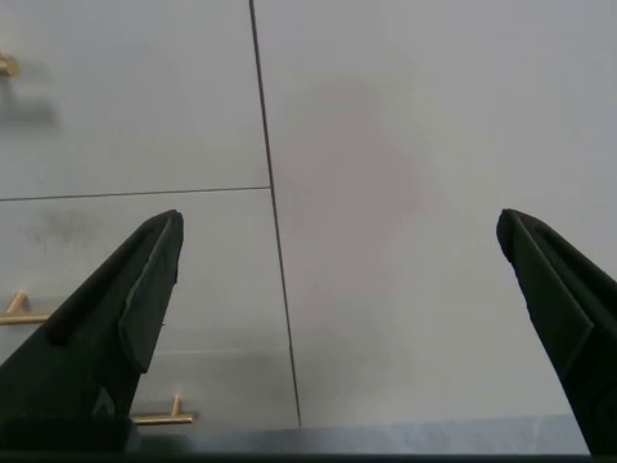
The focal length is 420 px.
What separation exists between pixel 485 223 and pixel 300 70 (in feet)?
0.686

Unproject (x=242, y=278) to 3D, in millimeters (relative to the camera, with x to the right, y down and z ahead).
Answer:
(-62, 44, 397)

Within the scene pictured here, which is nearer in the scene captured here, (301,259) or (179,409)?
(301,259)

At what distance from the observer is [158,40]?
23.7cm

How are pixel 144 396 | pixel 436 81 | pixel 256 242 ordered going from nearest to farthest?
pixel 436 81
pixel 256 242
pixel 144 396

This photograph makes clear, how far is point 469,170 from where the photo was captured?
1.035ft

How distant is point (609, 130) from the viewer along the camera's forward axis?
0.294 m

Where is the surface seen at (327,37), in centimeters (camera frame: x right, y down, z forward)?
(1.1, -11.1, 24.0)

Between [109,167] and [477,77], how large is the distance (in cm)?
25.4

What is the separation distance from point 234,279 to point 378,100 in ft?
0.706

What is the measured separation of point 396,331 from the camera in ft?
1.576

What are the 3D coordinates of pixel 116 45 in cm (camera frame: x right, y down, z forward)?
(-10.9, -10.5, 23.7)

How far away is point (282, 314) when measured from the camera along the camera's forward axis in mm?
444

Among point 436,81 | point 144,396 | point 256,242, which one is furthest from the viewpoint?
point 144,396

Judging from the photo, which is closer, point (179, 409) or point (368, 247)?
point (368, 247)

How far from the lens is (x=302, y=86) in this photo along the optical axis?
26.2 centimetres

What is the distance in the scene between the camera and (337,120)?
0.280 meters

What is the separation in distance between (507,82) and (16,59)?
29.4 centimetres

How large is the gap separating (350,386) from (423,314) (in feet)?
0.618

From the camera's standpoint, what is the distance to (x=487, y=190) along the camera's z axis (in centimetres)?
33.2

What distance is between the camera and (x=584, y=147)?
0.304 m
